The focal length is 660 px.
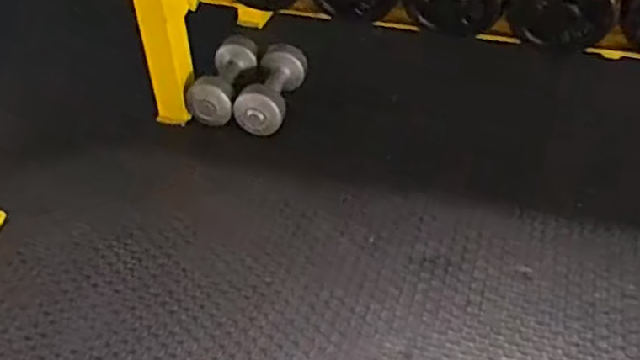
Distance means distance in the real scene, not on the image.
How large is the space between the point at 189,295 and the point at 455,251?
0.409 metres

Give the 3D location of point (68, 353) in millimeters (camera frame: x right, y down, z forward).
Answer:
(-342, 236, 895)

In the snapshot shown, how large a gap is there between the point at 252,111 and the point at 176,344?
0.472 m

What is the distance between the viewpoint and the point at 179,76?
121.6 cm

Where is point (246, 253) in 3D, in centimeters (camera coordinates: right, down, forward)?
(-11.6, 11.6, 103.5)

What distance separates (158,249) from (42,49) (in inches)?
31.79

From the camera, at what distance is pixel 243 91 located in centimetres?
121.8

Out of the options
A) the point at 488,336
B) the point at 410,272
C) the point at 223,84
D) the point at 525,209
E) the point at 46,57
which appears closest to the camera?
the point at 488,336

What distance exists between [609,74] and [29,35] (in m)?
1.259

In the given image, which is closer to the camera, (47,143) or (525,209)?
(525,209)

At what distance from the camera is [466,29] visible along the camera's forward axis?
104.9 centimetres

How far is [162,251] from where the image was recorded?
40.86 inches

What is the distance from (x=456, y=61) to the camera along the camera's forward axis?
1078 millimetres

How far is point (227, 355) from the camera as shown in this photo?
0.892m

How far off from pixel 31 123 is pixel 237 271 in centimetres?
92.8

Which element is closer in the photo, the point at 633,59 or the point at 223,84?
the point at 633,59

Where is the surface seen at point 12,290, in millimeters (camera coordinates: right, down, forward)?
(-442, 159, 944)

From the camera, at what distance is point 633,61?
1.014 metres

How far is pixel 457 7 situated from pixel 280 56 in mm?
409

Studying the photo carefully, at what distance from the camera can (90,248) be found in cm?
102.8

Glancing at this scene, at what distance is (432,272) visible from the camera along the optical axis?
0.988 metres

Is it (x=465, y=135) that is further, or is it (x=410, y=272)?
(x=465, y=135)

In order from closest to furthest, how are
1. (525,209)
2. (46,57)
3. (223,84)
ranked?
(525,209)
(223,84)
(46,57)
